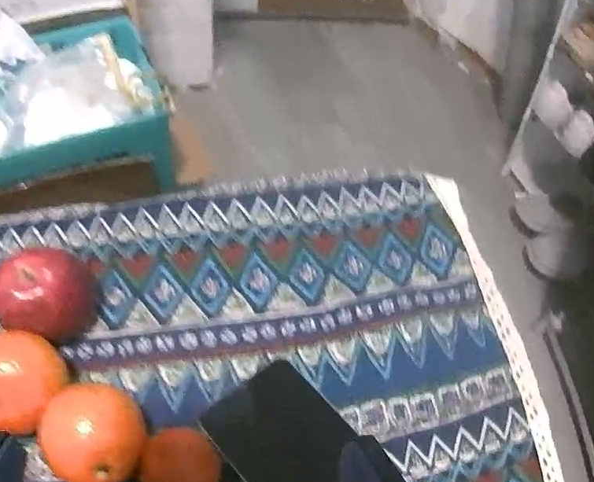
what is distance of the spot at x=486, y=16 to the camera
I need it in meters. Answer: ~1.41 m
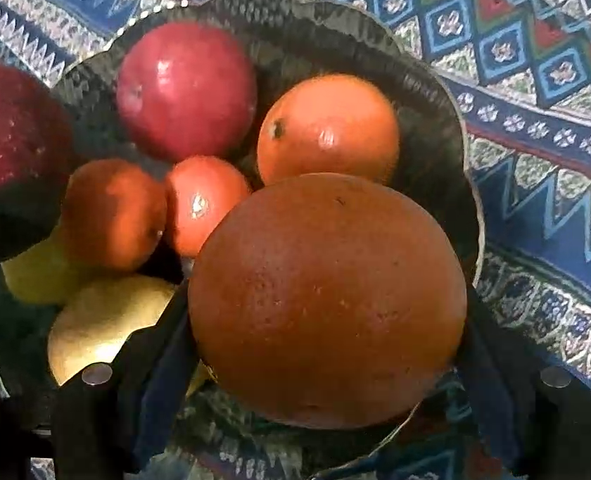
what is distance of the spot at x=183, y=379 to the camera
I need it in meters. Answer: ~0.10 m
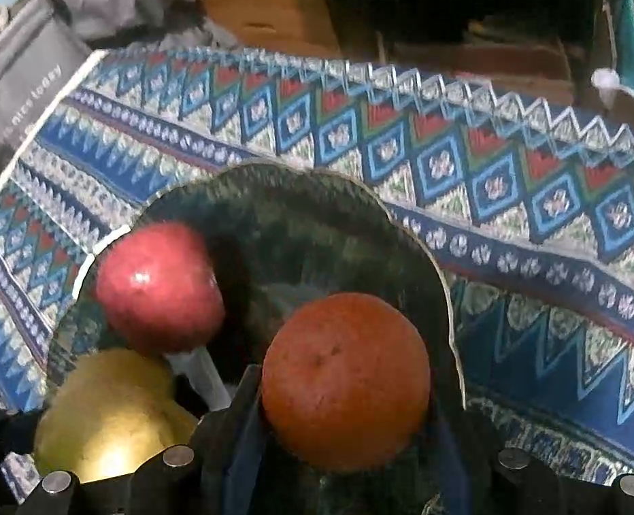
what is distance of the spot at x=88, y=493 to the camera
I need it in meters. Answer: ~0.07 m
